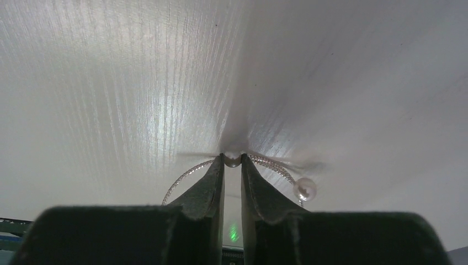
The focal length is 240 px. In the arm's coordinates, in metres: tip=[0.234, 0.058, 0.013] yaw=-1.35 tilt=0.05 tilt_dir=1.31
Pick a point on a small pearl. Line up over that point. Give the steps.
Small pearl: at (304, 189)
Spot straight below the gripper: (233, 154)
Error right in the image ≈ 0.053 m
Error up in the image ≈ -0.039 m
Image right, in the arm's axes = (cos(yaw), sin(yaw)) = (cos(-1.35), sin(-1.35)) = (0.219, -0.976)
Image up, in the arm's axes = (-sin(yaw), cos(yaw)) = (0.976, 0.219)
Move = error right × image right + error up × image up = 0.053 × (0.219, -0.976) + (-0.039) × (0.976, 0.219) = (-0.026, -0.060) m
Target = tip + move = (0.234, 0.058) + (-0.026, -0.060) = (0.208, -0.002) m
Length of the move = √((-0.026)² + (-0.060)²) = 0.065 m
Lined up already (within 0.02 m)? 0.065 ≥ 0.02, so no
